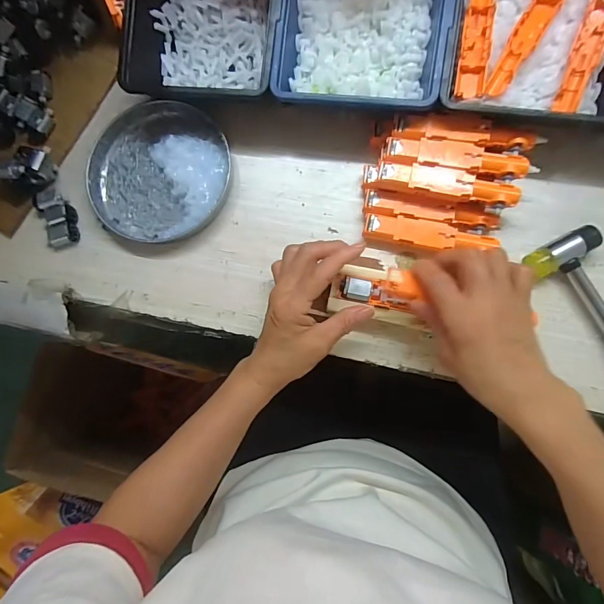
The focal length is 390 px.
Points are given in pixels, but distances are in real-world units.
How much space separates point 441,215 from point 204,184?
0.226 meters

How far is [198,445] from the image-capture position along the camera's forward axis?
31.6cm

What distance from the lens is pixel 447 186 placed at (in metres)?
0.329

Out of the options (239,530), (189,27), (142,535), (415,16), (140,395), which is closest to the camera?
(239,530)

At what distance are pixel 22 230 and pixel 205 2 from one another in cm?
30.1

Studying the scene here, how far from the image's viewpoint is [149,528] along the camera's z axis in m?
0.311

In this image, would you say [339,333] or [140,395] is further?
[140,395]

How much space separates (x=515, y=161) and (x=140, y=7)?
378 mm

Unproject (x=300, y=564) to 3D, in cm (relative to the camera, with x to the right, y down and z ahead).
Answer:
(-0.1, 16.2, 23.8)

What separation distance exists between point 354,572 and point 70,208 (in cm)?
41.0

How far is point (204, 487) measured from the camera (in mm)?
334

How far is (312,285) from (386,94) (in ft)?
0.632

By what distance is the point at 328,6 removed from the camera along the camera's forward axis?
0.356 metres

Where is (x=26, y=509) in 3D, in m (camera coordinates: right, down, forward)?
(-0.565, 0.426, 0.790)

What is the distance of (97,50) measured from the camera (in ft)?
1.367

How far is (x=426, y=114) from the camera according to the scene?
34.0 cm

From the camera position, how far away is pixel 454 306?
27.1 cm

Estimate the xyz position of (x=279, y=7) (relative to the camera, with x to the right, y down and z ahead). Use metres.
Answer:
(-0.020, -0.257, 0.337)

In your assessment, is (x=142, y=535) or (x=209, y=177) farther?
(x=209, y=177)

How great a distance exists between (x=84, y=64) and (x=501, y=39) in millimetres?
417

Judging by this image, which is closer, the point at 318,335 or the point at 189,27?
the point at 318,335

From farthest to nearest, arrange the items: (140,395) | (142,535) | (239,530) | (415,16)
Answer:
(140,395) → (415,16) → (142,535) → (239,530)

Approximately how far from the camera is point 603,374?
33.7 centimetres
